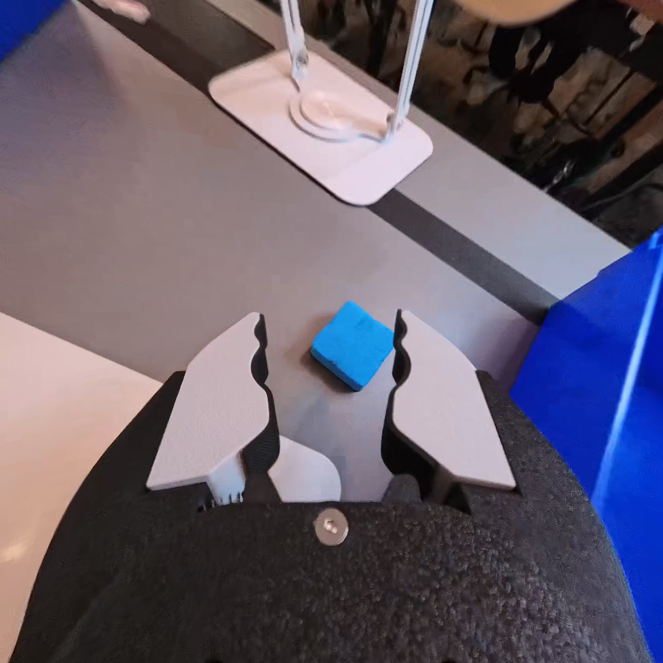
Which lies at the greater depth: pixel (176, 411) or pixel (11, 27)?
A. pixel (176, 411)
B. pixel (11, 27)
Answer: B
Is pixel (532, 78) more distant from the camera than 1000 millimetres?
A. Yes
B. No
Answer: A
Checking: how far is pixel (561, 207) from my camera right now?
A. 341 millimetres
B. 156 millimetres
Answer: A
